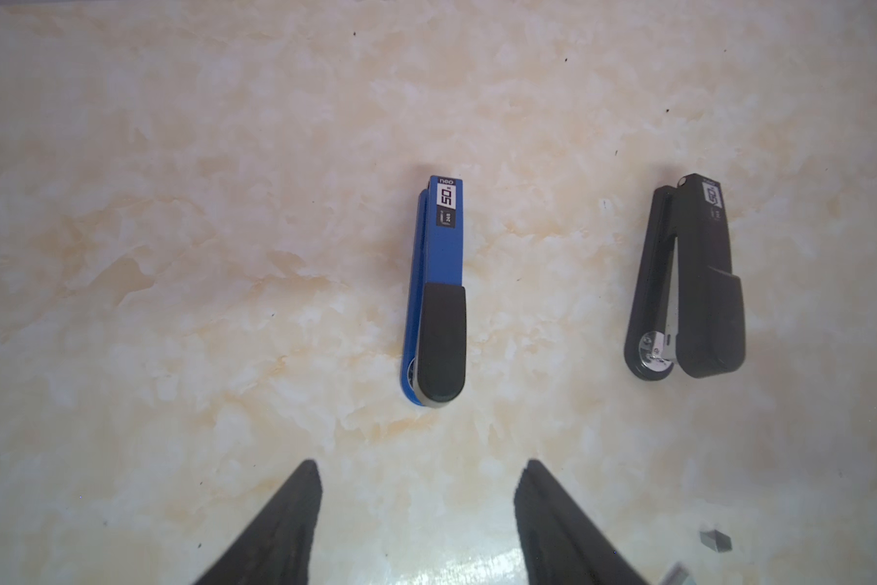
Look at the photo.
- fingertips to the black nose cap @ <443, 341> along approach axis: 3.6 inches
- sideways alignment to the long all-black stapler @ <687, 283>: 7.5 inches right
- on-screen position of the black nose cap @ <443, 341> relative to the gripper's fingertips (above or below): above
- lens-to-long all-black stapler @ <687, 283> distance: 9.0 inches
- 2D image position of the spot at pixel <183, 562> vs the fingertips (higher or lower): lower
